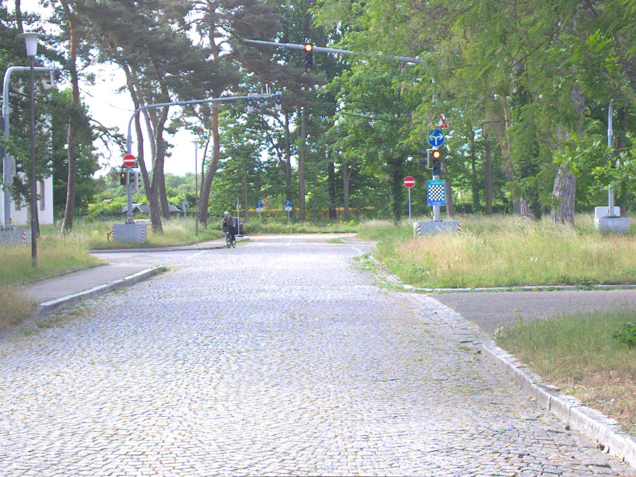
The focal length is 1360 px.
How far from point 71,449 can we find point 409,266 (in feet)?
81.4

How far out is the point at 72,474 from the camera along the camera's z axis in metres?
7.95

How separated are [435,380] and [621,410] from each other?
9.85ft

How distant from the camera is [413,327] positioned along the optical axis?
18.3 metres

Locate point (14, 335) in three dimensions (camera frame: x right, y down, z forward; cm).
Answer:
(-406, 129, 1821)

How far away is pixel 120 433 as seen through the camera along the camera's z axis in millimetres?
9428

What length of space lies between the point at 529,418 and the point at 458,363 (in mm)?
3387

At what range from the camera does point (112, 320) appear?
19.3 metres

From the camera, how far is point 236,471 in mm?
7976

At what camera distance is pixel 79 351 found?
15.3 m

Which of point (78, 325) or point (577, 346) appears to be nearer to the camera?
point (577, 346)

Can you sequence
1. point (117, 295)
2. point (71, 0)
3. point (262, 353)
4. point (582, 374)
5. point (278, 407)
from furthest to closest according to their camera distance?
1. point (71, 0)
2. point (117, 295)
3. point (262, 353)
4. point (582, 374)
5. point (278, 407)

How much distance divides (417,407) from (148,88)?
53.7 metres

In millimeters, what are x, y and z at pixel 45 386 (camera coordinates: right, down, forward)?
(-2434, 1313, 12194)

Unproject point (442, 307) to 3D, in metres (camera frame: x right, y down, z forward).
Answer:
(2.01, 1.10, 21.99)

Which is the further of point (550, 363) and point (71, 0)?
point (71, 0)

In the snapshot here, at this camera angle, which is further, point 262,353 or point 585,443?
point 262,353

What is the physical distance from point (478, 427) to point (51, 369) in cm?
538

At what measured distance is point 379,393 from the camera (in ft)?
37.3

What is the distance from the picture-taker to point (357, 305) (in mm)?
21792

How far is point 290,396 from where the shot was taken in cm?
1116

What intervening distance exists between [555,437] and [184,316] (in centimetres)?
1105

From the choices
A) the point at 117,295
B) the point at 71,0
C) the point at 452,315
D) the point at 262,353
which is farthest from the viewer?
the point at 71,0
